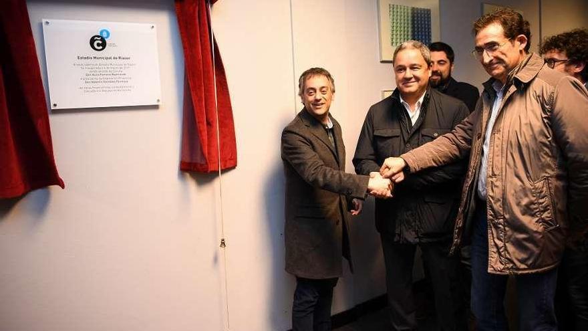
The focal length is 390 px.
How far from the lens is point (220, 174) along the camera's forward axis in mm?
1901

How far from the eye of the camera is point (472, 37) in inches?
120

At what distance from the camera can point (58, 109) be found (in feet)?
5.22

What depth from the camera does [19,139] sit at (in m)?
1.50

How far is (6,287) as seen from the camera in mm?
1538

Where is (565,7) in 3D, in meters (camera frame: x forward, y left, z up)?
(3.95, -2.74, 1.60)

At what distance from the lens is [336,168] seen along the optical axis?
1892mm

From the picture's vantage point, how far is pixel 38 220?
1576mm

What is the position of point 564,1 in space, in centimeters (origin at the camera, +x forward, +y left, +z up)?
(394, -272, 165)

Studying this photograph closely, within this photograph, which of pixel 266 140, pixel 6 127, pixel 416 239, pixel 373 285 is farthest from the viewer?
pixel 373 285

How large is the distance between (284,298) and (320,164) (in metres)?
0.89

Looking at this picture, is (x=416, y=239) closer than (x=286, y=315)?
Yes

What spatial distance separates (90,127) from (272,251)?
3.55 feet

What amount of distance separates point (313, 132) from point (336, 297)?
1123 millimetres

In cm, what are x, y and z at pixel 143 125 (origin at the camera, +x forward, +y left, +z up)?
(175, 67, 18)

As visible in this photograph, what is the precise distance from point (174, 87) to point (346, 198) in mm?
996

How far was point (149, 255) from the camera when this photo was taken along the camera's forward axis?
5.89 ft

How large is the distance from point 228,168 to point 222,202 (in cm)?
18

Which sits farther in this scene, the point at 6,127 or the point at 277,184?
the point at 277,184

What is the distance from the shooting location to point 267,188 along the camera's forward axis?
209cm

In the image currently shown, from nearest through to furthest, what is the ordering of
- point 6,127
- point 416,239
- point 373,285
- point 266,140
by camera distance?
point 6,127 → point 416,239 → point 266,140 → point 373,285

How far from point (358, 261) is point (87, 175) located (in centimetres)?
161
